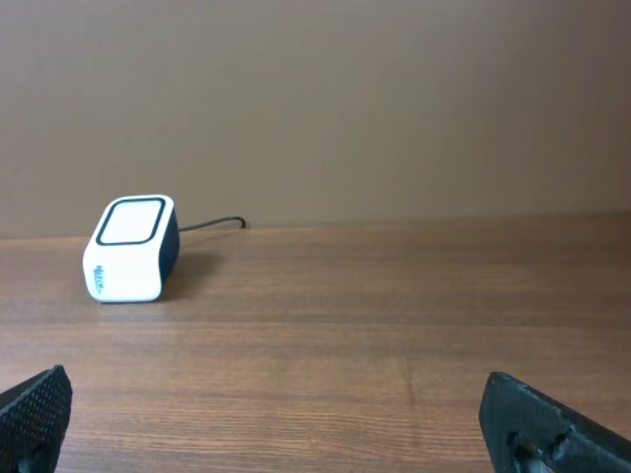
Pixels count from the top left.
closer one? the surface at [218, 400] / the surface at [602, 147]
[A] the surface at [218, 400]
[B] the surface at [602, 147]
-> A
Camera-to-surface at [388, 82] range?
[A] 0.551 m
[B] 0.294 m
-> A
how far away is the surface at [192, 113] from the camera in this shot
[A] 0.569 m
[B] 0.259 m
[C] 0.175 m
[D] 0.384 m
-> A
